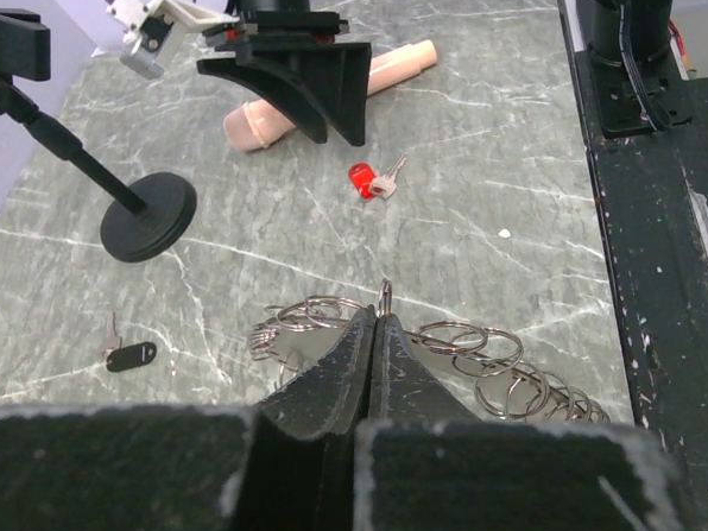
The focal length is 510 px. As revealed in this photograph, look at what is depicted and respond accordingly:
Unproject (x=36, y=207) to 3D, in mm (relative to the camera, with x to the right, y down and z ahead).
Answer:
(-391, -72, 668)

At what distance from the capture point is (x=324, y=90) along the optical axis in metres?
0.39

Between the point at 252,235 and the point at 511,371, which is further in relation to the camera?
the point at 252,235

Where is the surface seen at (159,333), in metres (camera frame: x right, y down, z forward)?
(-0.177, 0.062, 0.488)

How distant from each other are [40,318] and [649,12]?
635mm

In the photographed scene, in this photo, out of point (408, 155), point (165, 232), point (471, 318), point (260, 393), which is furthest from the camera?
point (165, 232)

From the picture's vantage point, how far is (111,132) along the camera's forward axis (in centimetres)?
70.1

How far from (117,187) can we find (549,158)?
415mm

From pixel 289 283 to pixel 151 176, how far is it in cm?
23.9

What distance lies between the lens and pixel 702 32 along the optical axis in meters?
0.44

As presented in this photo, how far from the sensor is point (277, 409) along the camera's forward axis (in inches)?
3.15

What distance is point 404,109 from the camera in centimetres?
52.3

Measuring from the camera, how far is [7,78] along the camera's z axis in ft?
1.39

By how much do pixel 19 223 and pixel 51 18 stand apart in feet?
1.13

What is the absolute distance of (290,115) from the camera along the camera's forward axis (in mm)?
456

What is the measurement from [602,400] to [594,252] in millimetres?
113

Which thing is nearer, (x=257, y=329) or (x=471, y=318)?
(x=471, y=318)

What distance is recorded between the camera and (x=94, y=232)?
0.60 meters

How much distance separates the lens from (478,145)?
1.525ft

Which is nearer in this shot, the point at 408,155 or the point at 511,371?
the point at 511,371

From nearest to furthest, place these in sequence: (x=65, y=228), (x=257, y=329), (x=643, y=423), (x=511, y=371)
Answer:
1. (x=643, y=423)
2. (x=511, y=371)
3. (x=257, y=329)
4. (x=65, y=228)

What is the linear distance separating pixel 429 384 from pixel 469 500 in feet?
0.20

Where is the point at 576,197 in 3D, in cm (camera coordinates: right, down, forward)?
(18.1, -5.5, 39.9)
